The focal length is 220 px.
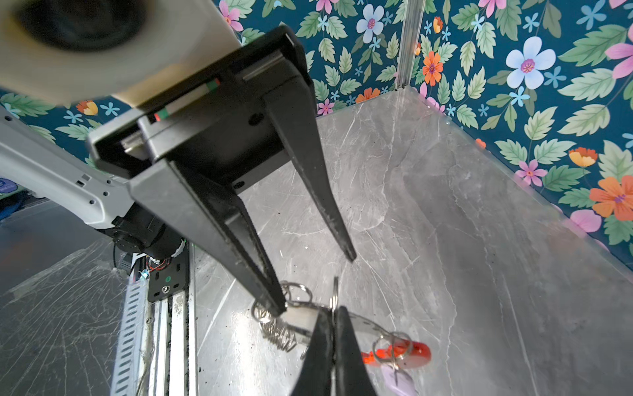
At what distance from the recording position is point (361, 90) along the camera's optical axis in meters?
0.773

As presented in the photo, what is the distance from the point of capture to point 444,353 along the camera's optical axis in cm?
33.5

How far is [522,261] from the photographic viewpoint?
39.9 cm

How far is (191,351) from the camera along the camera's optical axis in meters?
0.366

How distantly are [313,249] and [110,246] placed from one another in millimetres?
458

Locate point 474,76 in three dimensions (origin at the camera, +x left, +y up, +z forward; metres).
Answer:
(-0.353, 0.266, 0.550)

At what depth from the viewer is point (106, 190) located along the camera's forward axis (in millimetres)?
327

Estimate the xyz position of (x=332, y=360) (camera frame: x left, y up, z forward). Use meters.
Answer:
(0.000, -0.048, 0.067)

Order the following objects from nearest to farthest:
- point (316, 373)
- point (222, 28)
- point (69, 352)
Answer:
point (316, 373)
point (222, 28)
point (69, 352)

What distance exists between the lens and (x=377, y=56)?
710 mm

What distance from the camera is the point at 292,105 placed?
0.321 feet

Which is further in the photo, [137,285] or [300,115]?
[137,285]

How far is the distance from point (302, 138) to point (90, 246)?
67.5 centimetres

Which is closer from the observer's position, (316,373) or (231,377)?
(316,373)

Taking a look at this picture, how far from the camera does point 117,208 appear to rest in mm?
335

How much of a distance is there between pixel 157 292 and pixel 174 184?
18.15 inches

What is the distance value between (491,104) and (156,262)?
0.810 meters

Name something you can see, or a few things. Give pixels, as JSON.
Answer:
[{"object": "lilac key", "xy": [399, 379]}, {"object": "small silver rings", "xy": [279, 334]}]
